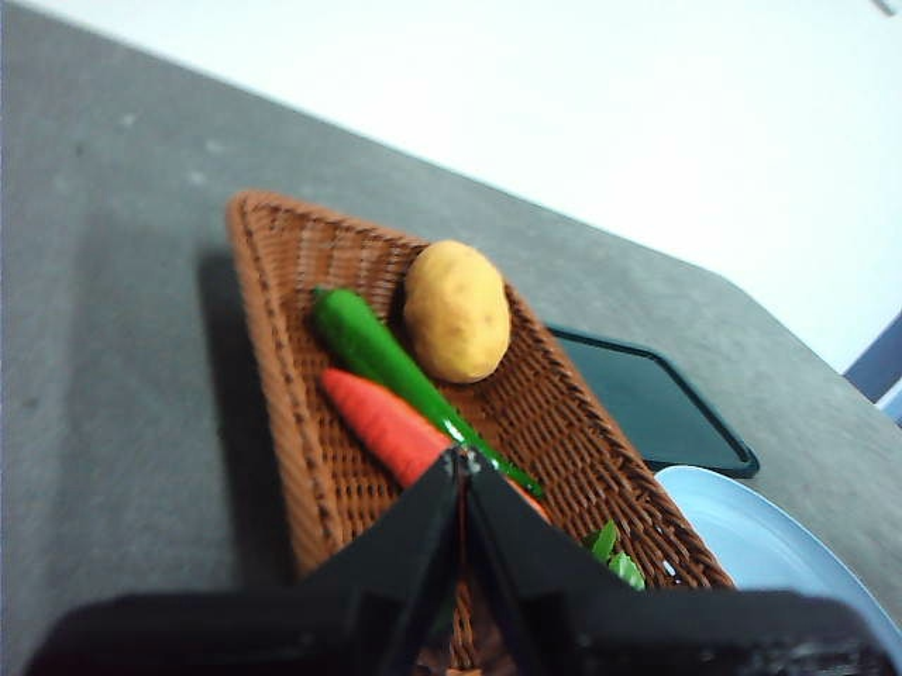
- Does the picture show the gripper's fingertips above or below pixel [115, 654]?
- Above.
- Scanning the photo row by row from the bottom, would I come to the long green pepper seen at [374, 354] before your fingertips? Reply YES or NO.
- NO.
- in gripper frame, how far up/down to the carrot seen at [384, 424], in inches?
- 2.7 in down.
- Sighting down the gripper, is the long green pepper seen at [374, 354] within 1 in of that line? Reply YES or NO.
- NO.
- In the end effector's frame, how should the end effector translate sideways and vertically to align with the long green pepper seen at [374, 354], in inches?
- 1.8 in to the left / 2.1 in down.
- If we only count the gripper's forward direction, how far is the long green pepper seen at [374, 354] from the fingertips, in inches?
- 7.8 in.
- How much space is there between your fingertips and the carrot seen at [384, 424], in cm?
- 16.7 cm.
